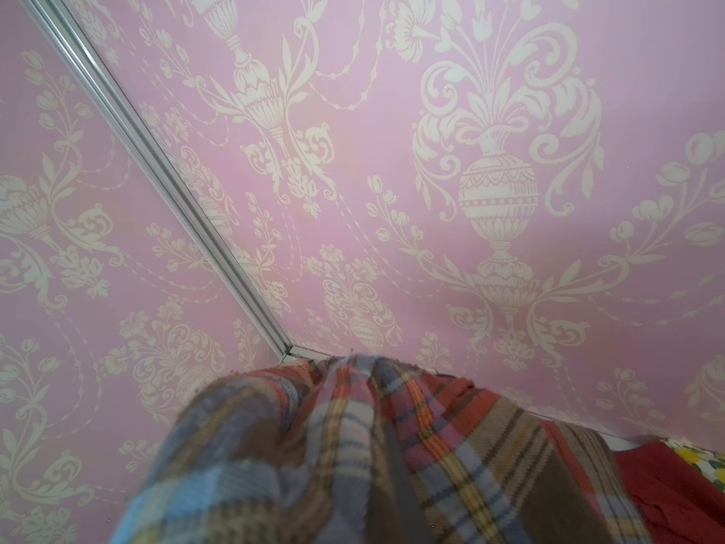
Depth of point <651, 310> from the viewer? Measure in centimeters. ~32.0 centimeters
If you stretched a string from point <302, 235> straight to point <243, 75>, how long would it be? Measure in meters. ~0.234 meters
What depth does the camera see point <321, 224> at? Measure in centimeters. ~49.5 centimeters
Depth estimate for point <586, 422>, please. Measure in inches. ~19.0 inches
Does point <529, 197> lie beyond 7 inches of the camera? yes
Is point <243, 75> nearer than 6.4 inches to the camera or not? no
